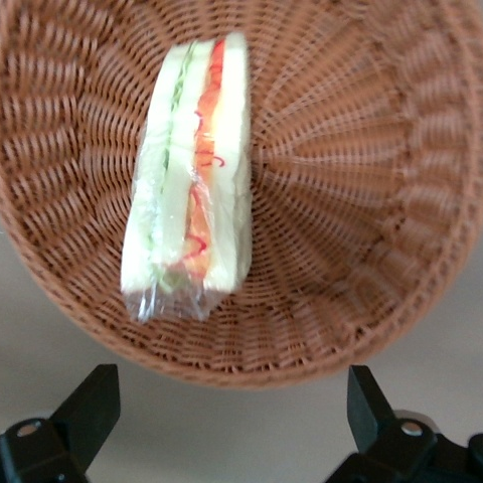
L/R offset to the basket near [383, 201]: Right: 92 millimetres
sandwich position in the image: [191, 190]
